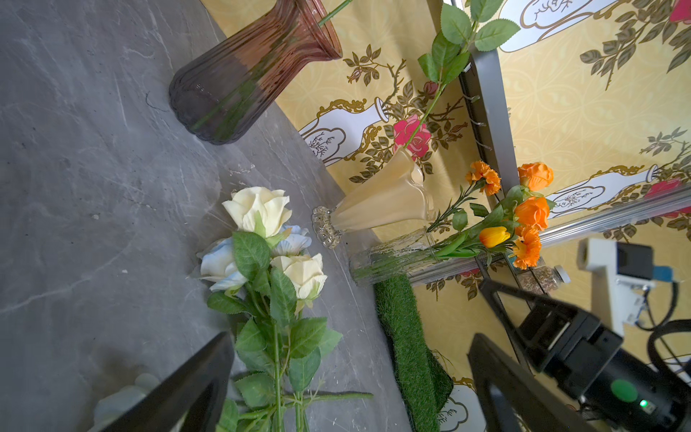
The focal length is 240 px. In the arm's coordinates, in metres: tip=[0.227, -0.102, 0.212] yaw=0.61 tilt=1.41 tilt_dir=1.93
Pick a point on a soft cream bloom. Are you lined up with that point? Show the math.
Soft cream bloom: pixel (301, 267)
Where the gripper would land if it went straight down: (116, 401)
Gap right in the image ≈ 0.099 m
Gap up in the image ≈ 0.136 m
Image right, in the arm's axes = (cos(yaw), sin(yaw)) = (cos(0.61), sin(0.61)) = (0.820, 0.573)
Image up, in the arm's axes = (-sin(yaw), cos(yaw)) = (-0.573, 0.820)
Move = gap right × image right + gap up × image up = 0.099 × (0.820, 0.573) + 0.136 × (-0.573, 0.820) = (0.003, 0.168) m
New position = tip + move = (0.227, -0.102) + (0.003, 0.168) = (0.230, 0.066) m
Length of the move = √(0.003² + 0.168²) = 0.168 m
Lined up (within 0.02 m)? 0.168 ≥ 0.02, so no
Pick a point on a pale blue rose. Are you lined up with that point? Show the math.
Pale blue rose: pixel (289, 248)
Where the gripper would land if it went straight down: (116, 401)
Gap right in the image ≈ 0.096 m
Gap up in the image ≈ 0.172 m
Image right, in the arm's axes = (cos(yaw), sin(yaw)) = (cos(0.61), sin(0.61)) = (0.820, 0.573)
Image up, in the arm's axes = (-sin(yaw), cos(yaw)) = (-0.573, 0.820)
Move = gap right × image right + gap up × image up = 0.096 × (0.820, 0.573) + 0.172 × (-0.573, 0.820) = (-0.020, 0.196) m
New position = tip + move = (0.227, -0.102) + (-0.020, 0.196) = (0.207, 0.094) m
Length of the move = √((-0.020)² + 0.196²) = 0.197 m
Lined up (within 0.02 m)? 0.197 ≥ 0.02, so no
